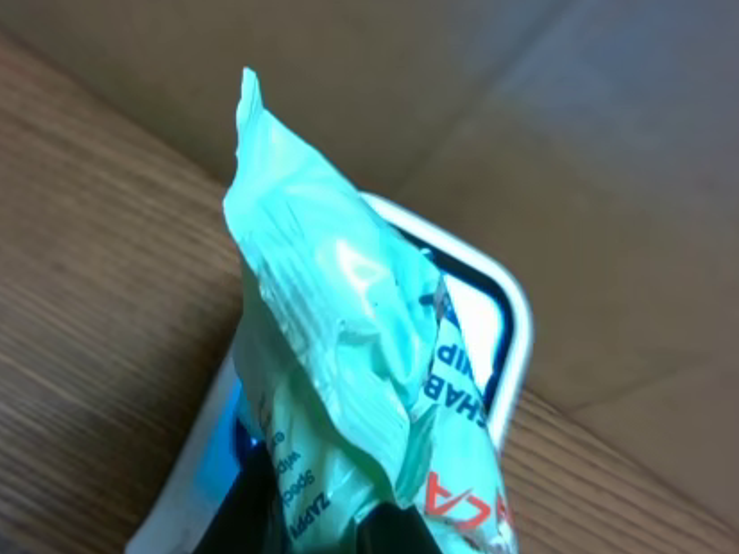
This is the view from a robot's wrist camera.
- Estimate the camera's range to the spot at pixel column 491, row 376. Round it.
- 18 centimeters
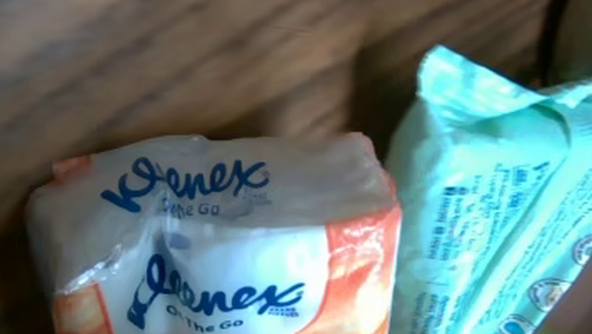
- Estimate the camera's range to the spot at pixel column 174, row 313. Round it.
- 8 centimeters
